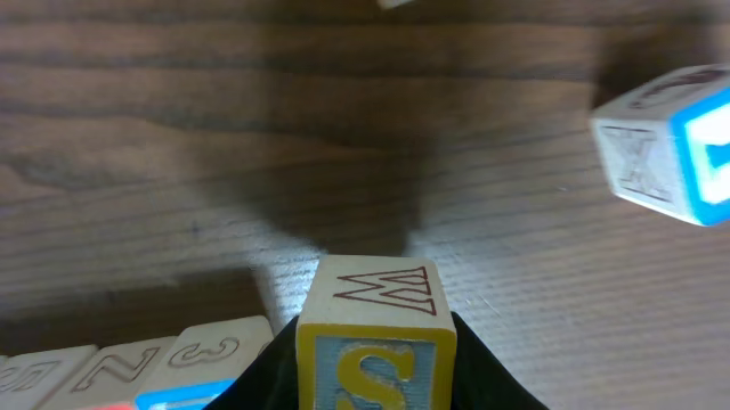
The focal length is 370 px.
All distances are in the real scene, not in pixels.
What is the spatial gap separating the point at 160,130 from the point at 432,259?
0.303ft

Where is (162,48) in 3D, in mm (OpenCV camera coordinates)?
(-57, -44, 102)

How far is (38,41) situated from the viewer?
101 millimetres

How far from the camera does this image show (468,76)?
10.7cm

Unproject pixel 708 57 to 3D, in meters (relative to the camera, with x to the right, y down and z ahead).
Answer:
(0.100, -0.043, 0.107)

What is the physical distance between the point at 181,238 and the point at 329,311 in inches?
2.73

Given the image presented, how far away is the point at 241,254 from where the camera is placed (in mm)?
119

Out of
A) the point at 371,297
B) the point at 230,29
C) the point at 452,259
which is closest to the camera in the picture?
the point at 371,297

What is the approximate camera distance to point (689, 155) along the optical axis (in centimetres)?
8.4

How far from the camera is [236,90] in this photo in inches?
4.16

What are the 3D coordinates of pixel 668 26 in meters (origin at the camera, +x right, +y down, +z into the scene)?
(0.086, -0.051, 0.104)

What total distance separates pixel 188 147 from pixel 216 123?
11 mm

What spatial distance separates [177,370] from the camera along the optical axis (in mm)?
104

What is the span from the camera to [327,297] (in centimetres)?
7.7

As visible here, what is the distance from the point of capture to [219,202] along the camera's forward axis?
0.114m

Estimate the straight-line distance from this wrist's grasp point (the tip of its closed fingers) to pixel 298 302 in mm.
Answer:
37

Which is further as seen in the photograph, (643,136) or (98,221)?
(98,221)

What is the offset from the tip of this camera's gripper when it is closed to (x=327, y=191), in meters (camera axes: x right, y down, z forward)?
(-0.011, -0.038, 0.019)

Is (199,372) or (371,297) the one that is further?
(199,372)

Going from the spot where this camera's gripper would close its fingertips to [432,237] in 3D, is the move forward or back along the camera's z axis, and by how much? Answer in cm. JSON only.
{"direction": "forward", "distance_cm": 2.5}

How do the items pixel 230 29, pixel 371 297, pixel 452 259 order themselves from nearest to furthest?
pixel 371 297, pixel 230 29, pixel 452 259

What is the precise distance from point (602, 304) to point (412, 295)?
0.089m

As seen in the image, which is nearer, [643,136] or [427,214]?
[643,136]

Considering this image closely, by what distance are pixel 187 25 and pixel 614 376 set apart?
0.607 feet

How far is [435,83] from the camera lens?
0.107 metres

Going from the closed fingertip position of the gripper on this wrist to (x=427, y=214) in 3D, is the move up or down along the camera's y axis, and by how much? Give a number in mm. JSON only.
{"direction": "up", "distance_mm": 31}

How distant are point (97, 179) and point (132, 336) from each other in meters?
0.055
